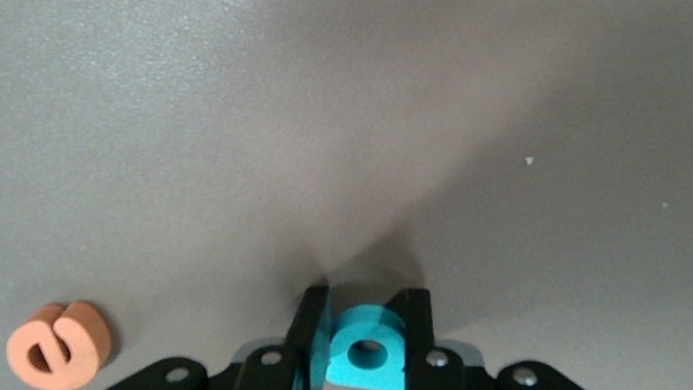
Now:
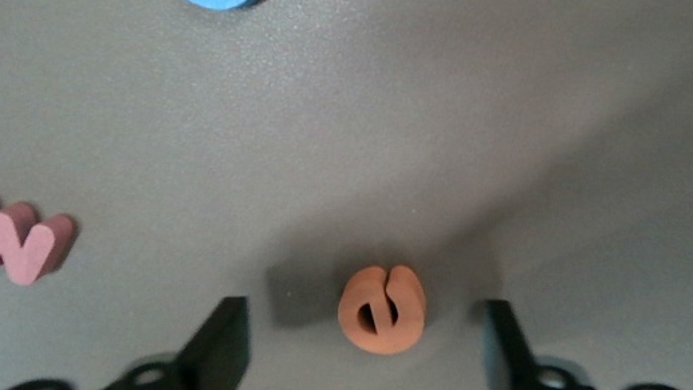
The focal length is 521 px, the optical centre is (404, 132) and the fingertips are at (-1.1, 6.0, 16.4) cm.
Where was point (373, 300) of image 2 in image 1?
[43, 340]
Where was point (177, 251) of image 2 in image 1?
out of view
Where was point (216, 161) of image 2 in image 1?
out of view
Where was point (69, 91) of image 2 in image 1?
out of view
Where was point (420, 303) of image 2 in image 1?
[93, 340]
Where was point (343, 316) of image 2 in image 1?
[13, 357]
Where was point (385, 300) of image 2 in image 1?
[55, 340]
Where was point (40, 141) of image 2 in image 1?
out of view
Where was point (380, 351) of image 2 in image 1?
[55, 389]
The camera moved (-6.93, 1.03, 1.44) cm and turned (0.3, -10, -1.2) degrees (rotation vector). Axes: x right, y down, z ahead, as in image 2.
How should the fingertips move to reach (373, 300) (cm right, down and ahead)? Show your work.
Match in image 1: (43, 340)
Lens distortion: small
Without the rotation = (43, 340) rotated by (-0.3, 10, 1.2) degrees = (160, 317)
Parallax in x = 160 - 373 = -213 px
Pixels from centre = 160 - 404 = -244 px
Depth = (focal length * move right - pixels from centre * move ahead) / parallax = (521 * (-6.93) - (-244) * 1.44) / (-213) = (-3610.53 - (-351.36)) / (-213) = -3259.17 / (-213) = 15.3 cm
Right of the camera = (x - centre x) * depth / focal length = (373 - 404) * 15.3 / 521 = -0.9 cm
Down from the camera = (y - centre y) * depth / focal length = (300 - 132) * 15.3 / 521 = 4.9 cm
From the fingertips = (right, down, depth) - fingertips = (-0.9, 4.9, 15.3) - (-1.1, 6.0, 16.4) = (0.2, -1.1, -1.1) cm
If I closed now, would that point be between the fingertips? maybe
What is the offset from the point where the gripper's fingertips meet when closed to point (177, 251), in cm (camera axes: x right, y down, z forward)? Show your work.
Match in image 1: out of view, so can't triangulate
Depth ~ 16.4 cm
Right of the camera = (x - centre x) * depth / focal length = (177 - 404) * 16.4 / 521 = -7.1 cm
Down from the camera = (y - centre y) * depth / focal length = (251 - 132) * 16.4 / 521 = 3.7 cm
From the fingertips = (right, down, depth) - fingertips = (-7.1, 3.7, 16.4) - (-1.1, 6.0, 16.4) = (-6.0, -2.3, 0.0) cm
If I closed now, would that point be between the fingertips? no
